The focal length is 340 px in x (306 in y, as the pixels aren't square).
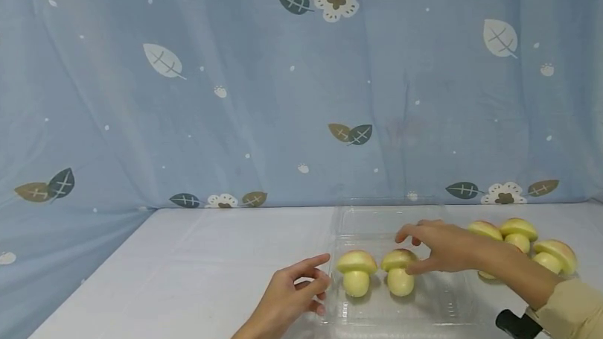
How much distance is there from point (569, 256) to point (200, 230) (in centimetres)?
67.1

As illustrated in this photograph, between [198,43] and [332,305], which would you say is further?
[198,43]

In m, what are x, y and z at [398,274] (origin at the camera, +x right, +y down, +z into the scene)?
(0.150, 0.180, 0.530)

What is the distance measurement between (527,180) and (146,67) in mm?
801

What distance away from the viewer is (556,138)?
619mm

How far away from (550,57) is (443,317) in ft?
1.703

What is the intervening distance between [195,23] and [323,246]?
0.500 meters

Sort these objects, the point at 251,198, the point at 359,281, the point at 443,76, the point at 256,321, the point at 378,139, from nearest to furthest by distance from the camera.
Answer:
the point at 256,321, the point at 359,281, the point at 443,76, the point at 378,139, the point at 251,198

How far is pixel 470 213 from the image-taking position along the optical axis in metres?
0.662

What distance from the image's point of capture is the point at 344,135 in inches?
27.52

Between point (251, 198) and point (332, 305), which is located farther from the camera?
point (251, 198)

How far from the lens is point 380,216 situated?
673mm

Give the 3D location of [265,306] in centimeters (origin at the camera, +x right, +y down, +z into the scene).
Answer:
(-4.1, 18.6, 45.3)

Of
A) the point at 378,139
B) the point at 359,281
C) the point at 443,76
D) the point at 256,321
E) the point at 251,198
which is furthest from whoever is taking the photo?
the point at 251,198

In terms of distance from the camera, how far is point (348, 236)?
63.6 centimetres

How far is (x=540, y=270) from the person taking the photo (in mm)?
341

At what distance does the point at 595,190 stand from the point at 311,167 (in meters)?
0.604

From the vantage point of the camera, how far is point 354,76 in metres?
0.634

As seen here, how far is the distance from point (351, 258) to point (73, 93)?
0.578 m

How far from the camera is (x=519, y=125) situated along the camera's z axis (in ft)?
2.017

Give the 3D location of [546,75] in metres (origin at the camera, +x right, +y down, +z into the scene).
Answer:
(0.443, -0.188, 0.558)

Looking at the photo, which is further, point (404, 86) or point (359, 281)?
point (404, 86)

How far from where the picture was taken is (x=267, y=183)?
78.4cm
